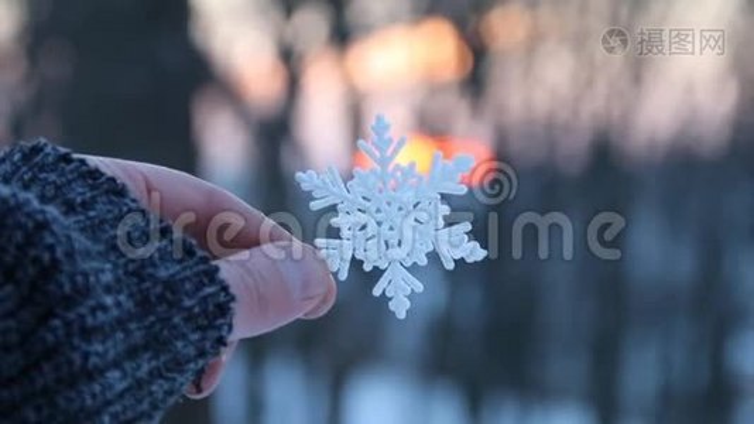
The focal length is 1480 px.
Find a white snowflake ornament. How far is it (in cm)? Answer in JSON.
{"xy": [391, 216], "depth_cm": 39.4}
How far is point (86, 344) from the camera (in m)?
0.291
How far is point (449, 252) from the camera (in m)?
0.397
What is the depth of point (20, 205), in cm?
29.4
